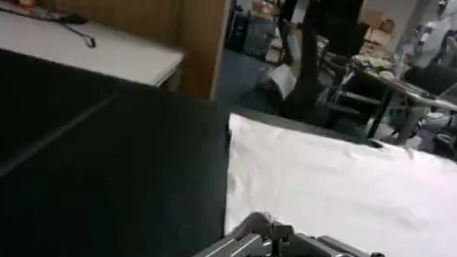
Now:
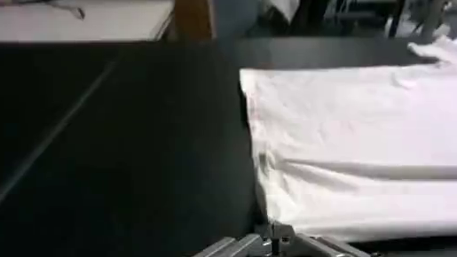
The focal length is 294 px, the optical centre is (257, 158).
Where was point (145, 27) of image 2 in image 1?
[151, 70]
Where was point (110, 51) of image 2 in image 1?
[109, 85]
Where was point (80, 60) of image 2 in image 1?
[76, 86]
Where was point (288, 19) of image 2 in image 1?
[283, 96]
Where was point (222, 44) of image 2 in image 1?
[218, 107]
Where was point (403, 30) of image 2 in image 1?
[382, 131]
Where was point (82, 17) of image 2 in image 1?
[92, 46]
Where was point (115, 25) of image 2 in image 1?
[122, 61]
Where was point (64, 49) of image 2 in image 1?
[64, 71]
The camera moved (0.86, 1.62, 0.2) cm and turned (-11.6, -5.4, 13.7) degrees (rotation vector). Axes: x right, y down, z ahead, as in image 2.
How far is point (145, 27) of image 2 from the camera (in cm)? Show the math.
Same point in image 1: (151, 70)
Lens distortion: small
With the camera's turn undone = (151, 70) rotated by (11.6, 5.4, -13.7) degrees = (149, 32)
Parallax in y = 32 - 27 = 5 px, too small to triangulate
Estimated depth ~ 76.7 cm
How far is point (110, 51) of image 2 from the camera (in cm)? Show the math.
Same point in image 1: (109, 85)
Lens distortion: small
With the camera's turn undone = (109, 85) rotated by (11.6, 5.4, -13.7) degrees = (114, 59)
Parallax in y = 59 - 51 = 8 px, too small to triangulate
Estimated depth ~ 59.6 cm
